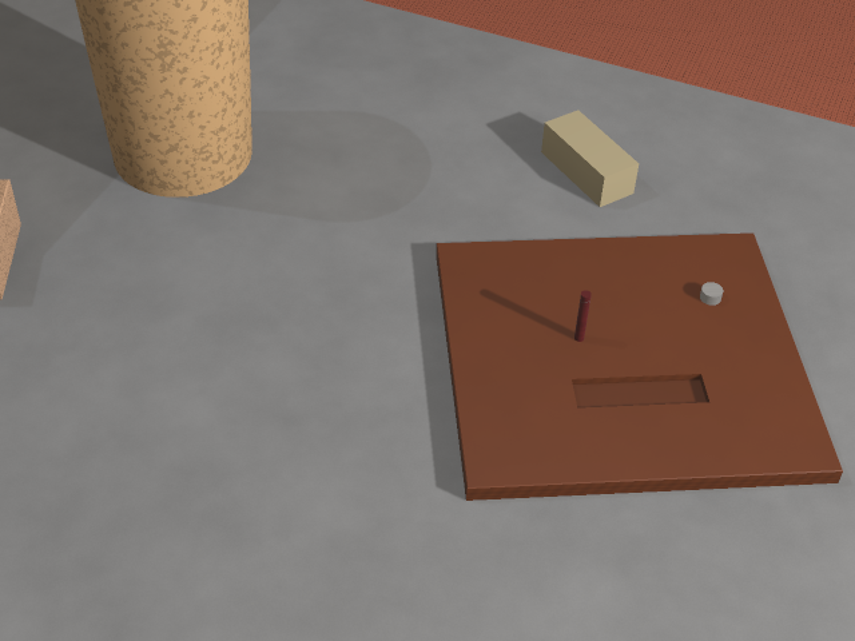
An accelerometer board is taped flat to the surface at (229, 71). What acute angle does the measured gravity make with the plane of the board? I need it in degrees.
~3°.

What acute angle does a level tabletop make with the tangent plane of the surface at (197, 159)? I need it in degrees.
~87°.

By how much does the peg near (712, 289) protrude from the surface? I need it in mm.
~7mm.

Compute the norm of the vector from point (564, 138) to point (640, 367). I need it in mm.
~190mm.

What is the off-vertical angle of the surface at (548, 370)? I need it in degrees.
~90°.

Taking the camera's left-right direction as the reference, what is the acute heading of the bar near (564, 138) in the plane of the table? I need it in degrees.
~58°.

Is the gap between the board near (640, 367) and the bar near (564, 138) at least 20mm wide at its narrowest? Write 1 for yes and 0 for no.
1

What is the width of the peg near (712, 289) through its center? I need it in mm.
~12mm.

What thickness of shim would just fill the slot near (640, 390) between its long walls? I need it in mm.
~21mm.

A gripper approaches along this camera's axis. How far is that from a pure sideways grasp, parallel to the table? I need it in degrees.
~46°.

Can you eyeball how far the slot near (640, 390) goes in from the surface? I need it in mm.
~5mm.

